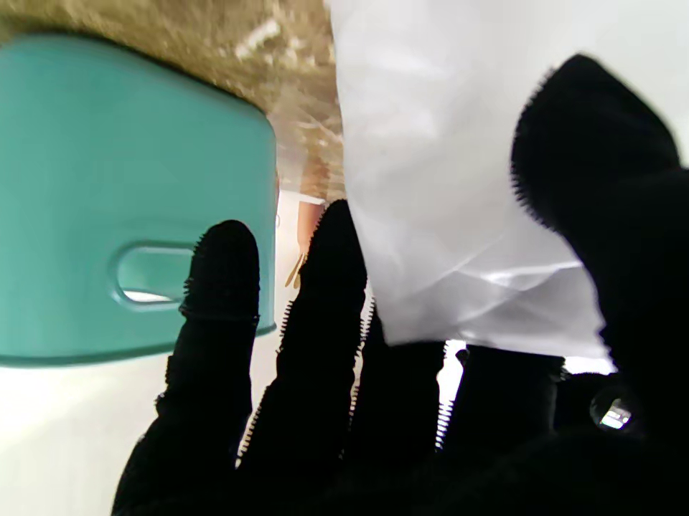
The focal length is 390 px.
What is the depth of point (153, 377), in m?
0.552
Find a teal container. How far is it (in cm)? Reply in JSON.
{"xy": [99, 156], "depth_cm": 17.3}
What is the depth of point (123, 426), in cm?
52.3
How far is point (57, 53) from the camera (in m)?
0.170
